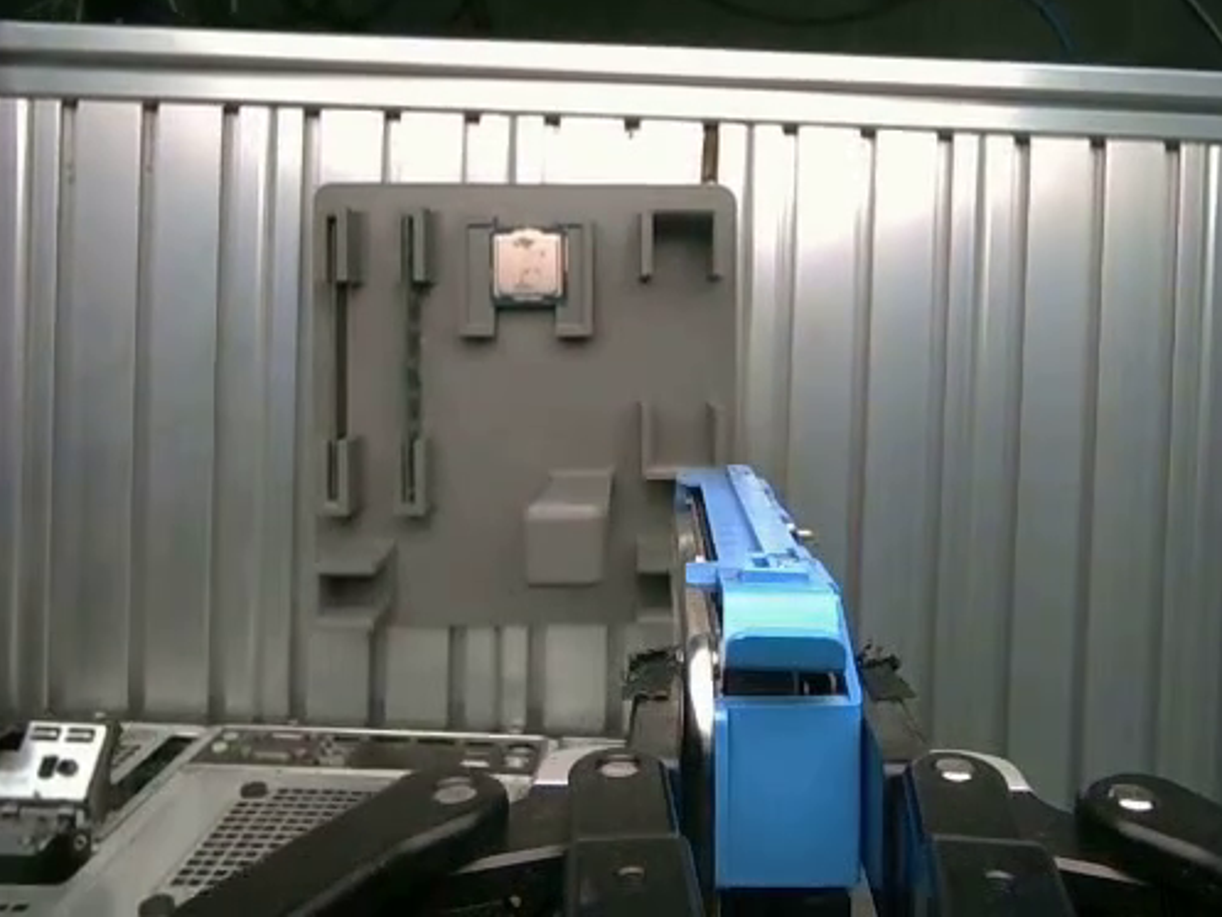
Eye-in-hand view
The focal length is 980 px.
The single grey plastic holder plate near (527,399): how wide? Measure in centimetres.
20.4 cm.

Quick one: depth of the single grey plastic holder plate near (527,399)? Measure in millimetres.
477 mm.

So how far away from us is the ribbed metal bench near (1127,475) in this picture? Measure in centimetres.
49.8 cm.

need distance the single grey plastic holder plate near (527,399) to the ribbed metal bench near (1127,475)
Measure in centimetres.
30.8 cm.

